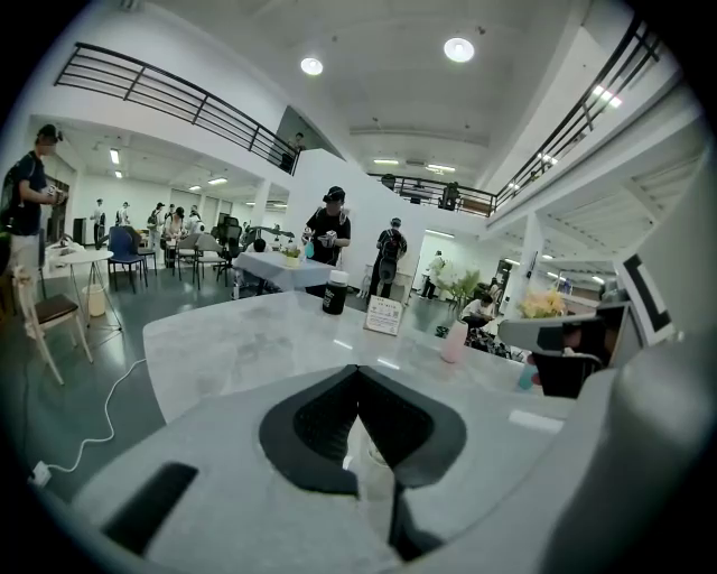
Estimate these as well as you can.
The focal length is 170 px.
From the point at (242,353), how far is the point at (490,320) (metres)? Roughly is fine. 3.54
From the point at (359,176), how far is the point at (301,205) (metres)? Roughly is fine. 1.59
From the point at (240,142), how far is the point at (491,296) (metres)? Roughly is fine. 6.15
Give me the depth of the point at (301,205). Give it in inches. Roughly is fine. 157
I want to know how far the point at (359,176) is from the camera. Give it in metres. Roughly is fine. 3.70
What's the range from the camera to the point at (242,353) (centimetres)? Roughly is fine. 30
